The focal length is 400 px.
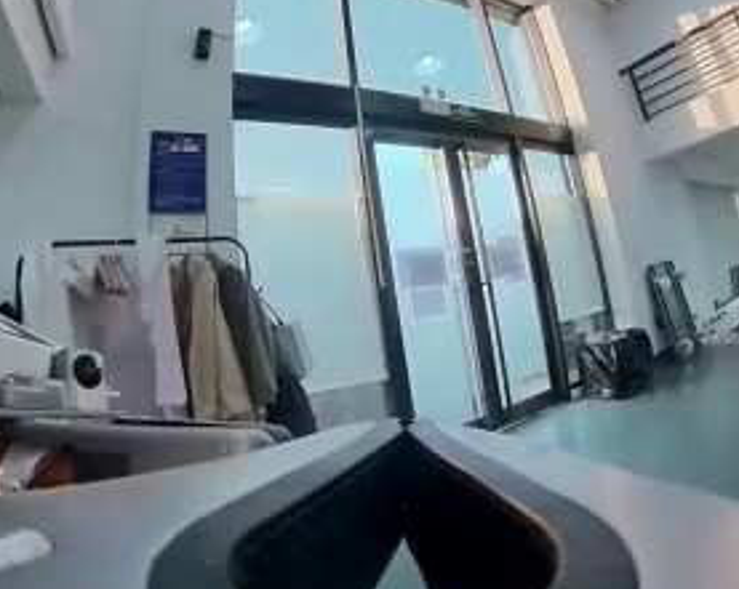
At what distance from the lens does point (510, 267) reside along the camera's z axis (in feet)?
10.964

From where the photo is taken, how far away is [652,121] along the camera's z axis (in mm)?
3935

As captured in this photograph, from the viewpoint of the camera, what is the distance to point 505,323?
325.8cm

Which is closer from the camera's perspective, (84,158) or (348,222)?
(84,158)

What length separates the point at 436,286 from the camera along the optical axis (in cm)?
301.1

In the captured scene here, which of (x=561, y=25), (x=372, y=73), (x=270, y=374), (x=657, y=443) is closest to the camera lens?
(x=270, y=374)

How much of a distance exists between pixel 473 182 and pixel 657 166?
3038mm

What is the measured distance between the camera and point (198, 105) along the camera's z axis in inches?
80.81

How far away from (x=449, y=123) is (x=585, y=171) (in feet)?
5.864

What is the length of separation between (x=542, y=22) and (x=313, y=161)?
3.519 meters

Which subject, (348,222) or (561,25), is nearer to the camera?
(348,222)

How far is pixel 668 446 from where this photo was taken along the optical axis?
2030 millimetres

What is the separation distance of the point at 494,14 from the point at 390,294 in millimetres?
3558

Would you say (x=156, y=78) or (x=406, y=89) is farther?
(x=406, y=89)

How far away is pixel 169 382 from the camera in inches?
59.46

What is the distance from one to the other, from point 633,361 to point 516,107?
271.1cm

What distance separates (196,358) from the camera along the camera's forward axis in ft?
5.079

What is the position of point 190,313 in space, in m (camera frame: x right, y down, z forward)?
(-0.720, 0.088, 1.598)

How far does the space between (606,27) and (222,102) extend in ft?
17.231

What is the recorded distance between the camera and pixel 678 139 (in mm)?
3689

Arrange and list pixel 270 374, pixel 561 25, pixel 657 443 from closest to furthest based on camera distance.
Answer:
1. pixel 270 374
2. pixel 657 443
3. pixel 561 25

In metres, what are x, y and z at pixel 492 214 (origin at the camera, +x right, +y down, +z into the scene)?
(1.049, -0.673, 3.304)

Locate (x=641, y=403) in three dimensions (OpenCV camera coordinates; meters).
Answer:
(2.127, 0.945, 2.824)
